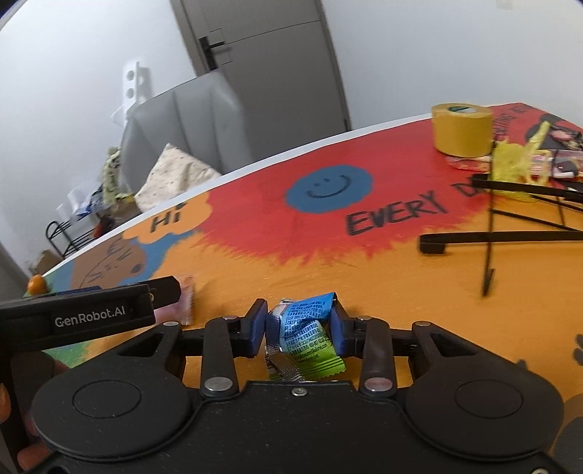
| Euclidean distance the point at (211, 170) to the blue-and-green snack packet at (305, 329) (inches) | 30.8 |
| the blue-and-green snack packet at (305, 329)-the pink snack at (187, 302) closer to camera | blue-and-green snack packet |
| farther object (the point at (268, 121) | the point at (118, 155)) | point at (268, 121) |
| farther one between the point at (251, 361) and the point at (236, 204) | point at (236, 204) |
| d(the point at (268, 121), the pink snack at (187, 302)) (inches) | 65.6 |
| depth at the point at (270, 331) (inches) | 4.8 |
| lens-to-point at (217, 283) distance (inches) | 8.6 |
